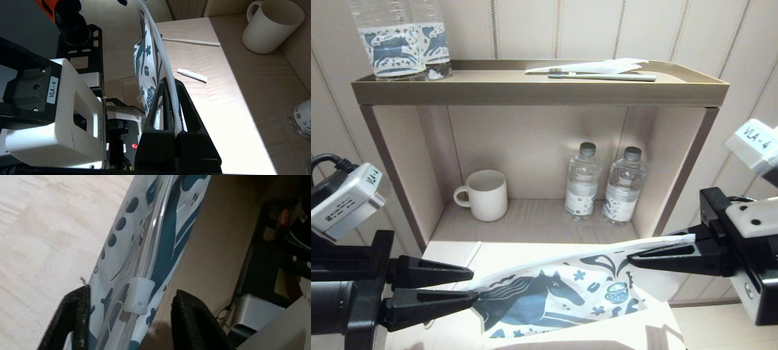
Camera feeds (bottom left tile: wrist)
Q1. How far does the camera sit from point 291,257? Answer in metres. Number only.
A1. 0.58

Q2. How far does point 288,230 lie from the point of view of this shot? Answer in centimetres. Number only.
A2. 58

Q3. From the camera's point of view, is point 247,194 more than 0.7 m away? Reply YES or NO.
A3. YES

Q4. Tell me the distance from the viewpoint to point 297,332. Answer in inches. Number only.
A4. 12

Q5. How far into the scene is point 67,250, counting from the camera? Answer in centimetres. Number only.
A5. 35

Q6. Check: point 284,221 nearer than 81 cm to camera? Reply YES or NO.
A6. YES

